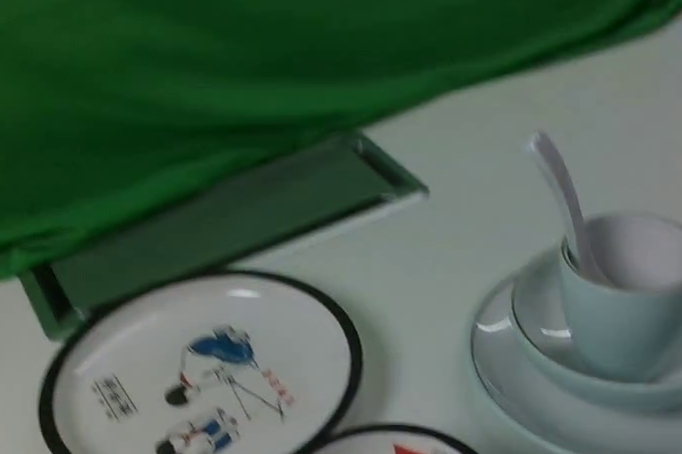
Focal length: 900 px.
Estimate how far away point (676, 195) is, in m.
0.69
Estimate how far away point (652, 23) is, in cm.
89.7
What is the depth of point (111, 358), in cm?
57.6
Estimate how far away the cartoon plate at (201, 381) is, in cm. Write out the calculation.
Real size ≈ 18.9 cm
Opposite edges: (43, 433), (360, 350)
Size in the image = √((360 − 43)² + (433 − 350)²) = 328 px
Depth = focal length × real size / size in the image = 900 × 18.9 / 328 = 51.9 cm
